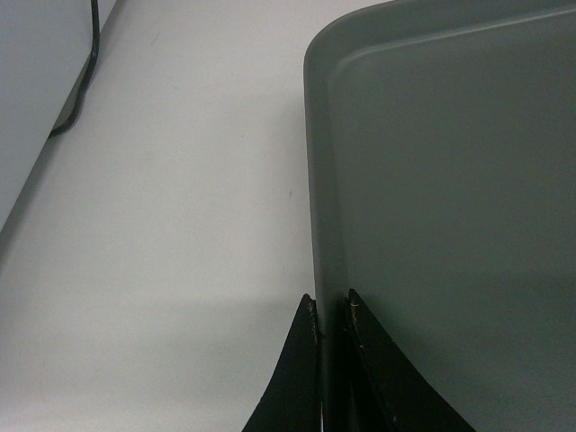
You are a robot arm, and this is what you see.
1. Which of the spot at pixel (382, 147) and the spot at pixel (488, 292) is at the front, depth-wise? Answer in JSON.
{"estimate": "spot at pixel (488, 292)"}
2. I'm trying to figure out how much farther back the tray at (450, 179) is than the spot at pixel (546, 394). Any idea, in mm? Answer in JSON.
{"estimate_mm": 39}
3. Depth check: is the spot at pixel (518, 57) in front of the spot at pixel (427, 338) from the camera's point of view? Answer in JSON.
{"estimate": false}
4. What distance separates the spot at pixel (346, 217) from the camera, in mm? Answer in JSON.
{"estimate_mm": 124}
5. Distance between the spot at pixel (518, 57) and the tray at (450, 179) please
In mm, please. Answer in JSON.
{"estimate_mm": 70}
